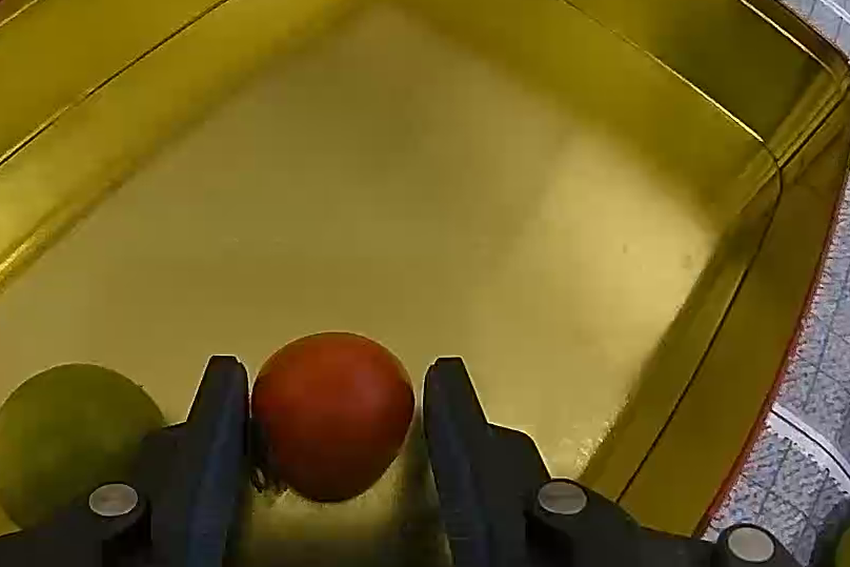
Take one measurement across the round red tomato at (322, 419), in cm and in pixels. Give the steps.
Physical span ≈ 2.8 cm
Edge pixels: (256, 431), (414, 403)
Span in the image = √((414 - 256)² + (431 - 403)²) = 160 px
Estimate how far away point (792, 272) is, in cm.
11.6
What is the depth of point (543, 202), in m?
0.165
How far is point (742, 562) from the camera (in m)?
0.059
